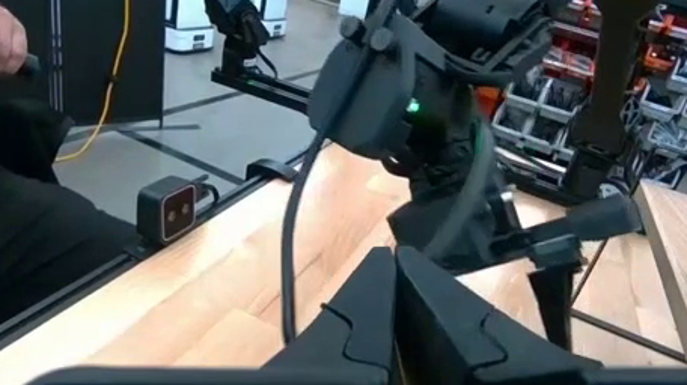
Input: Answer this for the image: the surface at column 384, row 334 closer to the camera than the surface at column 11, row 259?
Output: yes
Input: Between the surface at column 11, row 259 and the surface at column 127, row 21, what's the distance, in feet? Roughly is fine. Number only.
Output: 6
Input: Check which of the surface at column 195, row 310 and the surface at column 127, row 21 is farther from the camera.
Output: surface at column 127, row 21
